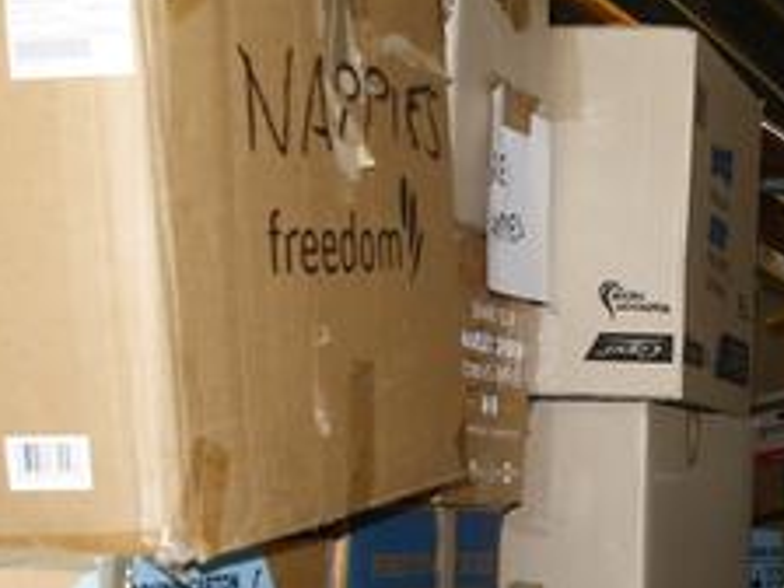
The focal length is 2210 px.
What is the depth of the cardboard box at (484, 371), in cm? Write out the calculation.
Edge pixels: (489, 268), (461, 505)
True span ≈ 27.9 cm
Apparent span = √((489 − 461)² + (505 − 268)²) = 239 px
Depth = focal length × true span / apparent span = 2210 × 27.9 / 239 = 258.0 cm
